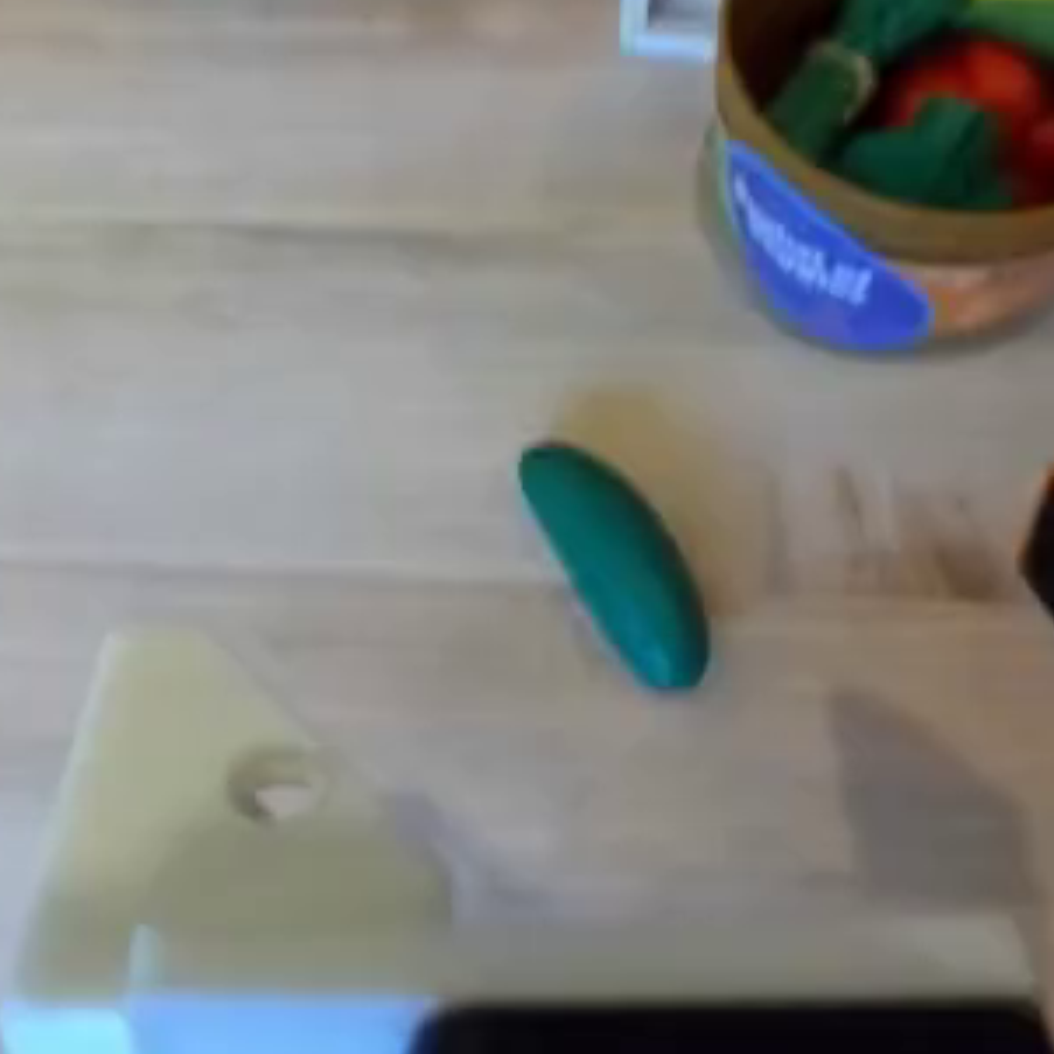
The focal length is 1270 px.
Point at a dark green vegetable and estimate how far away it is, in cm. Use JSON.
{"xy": [611, 562], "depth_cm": 38.4}
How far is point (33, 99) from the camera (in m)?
0.52
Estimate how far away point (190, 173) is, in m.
0.50
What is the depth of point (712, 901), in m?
0.37
